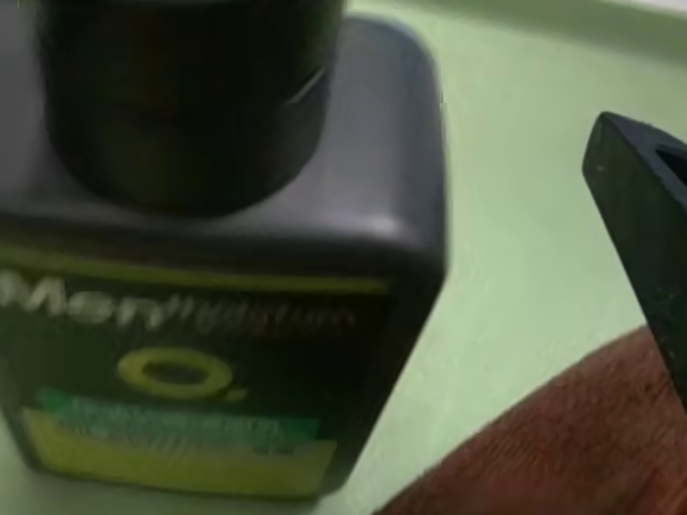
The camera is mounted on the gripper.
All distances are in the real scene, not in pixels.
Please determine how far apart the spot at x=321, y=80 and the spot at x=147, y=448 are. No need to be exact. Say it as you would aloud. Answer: Eighty-six millimetres.
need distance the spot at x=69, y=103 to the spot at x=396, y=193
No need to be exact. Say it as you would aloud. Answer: Thirty-eight millimetres.
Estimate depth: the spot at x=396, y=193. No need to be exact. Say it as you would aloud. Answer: One hundred eight millimetres.
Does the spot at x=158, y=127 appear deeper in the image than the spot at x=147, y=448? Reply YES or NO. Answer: NO.
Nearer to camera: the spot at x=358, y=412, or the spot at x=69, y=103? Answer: The spot at x=69, y=103.
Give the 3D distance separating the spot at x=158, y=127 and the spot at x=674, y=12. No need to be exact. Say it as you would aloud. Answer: Two hundred three millimetres.
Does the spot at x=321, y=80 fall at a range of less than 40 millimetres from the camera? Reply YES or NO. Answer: NO.
